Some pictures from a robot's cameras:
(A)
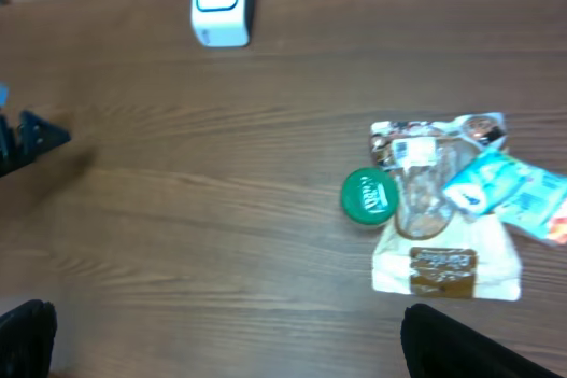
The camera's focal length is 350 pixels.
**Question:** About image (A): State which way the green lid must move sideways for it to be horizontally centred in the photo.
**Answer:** Left

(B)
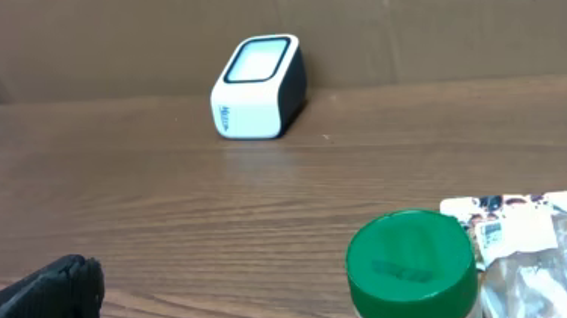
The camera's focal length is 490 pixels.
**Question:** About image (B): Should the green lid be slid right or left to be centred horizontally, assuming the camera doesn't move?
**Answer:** Left

